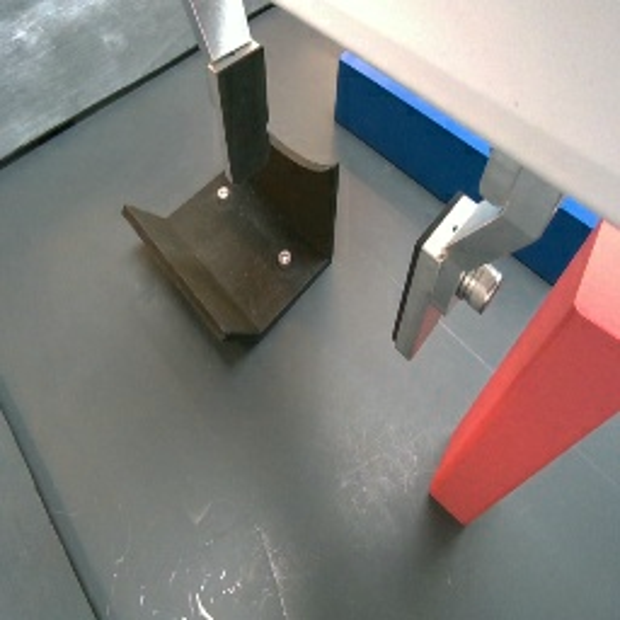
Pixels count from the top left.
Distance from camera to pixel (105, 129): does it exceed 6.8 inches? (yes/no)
yes
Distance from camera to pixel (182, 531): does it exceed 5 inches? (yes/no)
yes
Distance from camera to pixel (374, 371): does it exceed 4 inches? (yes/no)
yes
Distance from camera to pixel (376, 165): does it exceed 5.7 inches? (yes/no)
yes
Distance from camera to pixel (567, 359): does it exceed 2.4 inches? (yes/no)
yes
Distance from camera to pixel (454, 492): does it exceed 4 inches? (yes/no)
yes
